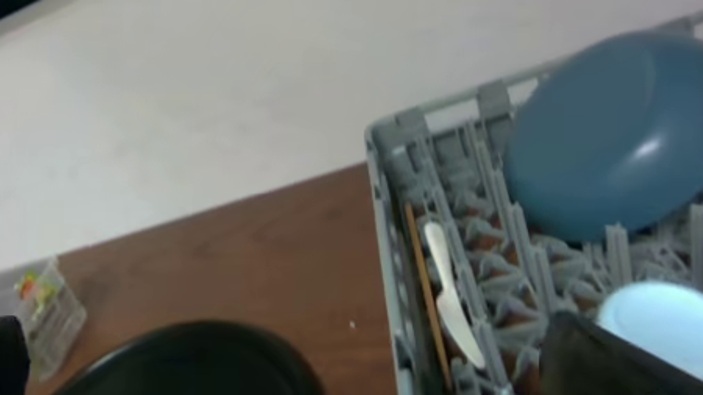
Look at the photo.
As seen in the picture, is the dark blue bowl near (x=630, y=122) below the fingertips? no
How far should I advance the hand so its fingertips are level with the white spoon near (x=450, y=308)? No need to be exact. 27 cm
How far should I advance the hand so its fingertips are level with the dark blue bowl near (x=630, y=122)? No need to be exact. 28 cm
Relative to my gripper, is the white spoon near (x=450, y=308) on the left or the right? right
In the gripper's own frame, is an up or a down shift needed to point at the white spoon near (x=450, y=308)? down
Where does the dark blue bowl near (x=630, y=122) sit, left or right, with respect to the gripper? right
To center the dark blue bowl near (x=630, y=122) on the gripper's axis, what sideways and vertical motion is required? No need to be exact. right 25 cm, down 5 cm
